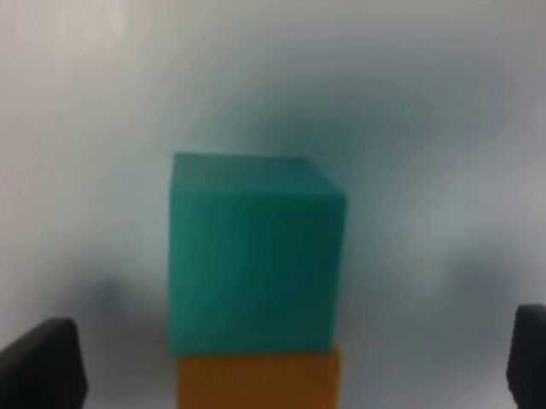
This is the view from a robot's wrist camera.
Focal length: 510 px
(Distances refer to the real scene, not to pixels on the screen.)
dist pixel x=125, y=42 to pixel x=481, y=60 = 0.104 m.
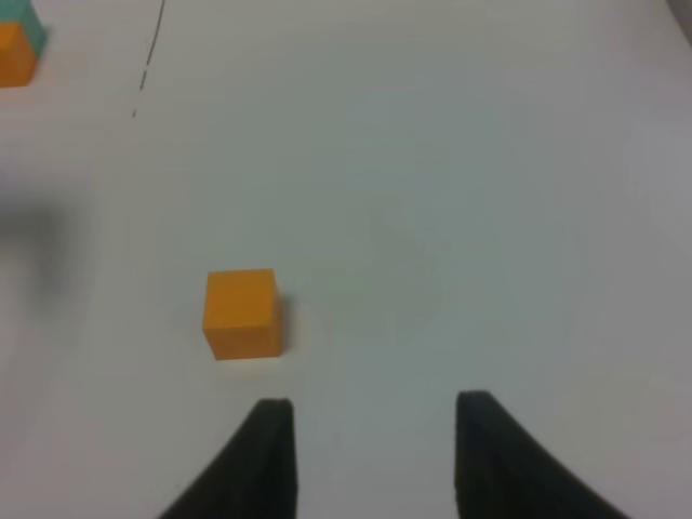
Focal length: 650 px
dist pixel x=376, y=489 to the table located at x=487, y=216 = 0.210 m.
